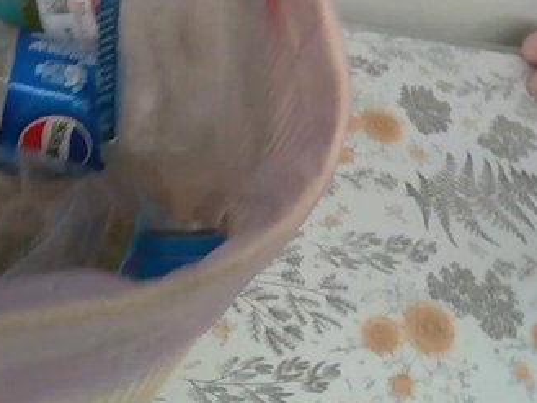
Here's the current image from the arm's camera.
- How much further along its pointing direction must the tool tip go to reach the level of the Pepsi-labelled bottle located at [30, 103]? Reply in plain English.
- 15 centimeters forward.
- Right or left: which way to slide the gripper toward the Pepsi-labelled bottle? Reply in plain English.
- Left, that's it.
